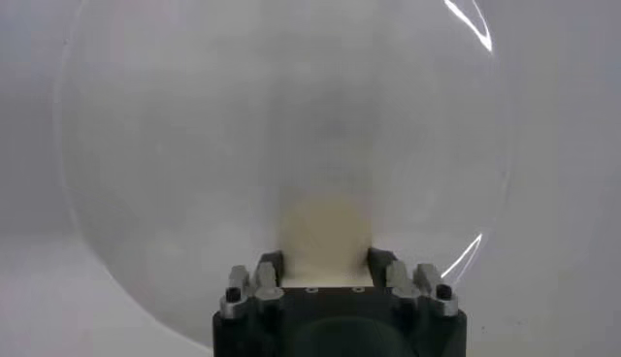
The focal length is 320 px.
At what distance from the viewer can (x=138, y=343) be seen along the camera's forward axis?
0.218 meters

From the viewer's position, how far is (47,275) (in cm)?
20.2

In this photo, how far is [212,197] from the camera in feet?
0.719

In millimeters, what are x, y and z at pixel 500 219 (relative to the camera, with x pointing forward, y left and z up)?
(287, -169, -32)

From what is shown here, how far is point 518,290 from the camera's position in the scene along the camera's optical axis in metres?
0.304

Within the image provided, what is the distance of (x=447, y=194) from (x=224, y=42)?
0.203m

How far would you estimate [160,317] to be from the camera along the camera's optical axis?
214 millimetres

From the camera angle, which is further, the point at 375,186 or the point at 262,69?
the point at 375,186

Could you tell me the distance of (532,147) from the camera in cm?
29.2

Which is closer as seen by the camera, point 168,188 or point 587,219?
point 168,188

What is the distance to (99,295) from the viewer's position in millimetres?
210

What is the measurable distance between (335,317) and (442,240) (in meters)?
0.153

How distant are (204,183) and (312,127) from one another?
8.6cm

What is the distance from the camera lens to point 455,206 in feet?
0.851

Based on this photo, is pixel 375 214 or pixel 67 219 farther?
pixel 375 214

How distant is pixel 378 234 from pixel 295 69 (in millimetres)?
140

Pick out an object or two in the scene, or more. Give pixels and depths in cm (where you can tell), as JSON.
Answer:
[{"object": "bun", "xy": [325, 238]}, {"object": "plate", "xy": [176, 146], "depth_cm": 20.9}]

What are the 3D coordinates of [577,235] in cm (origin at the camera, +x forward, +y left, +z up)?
(31.8, -26.6, -5.1)
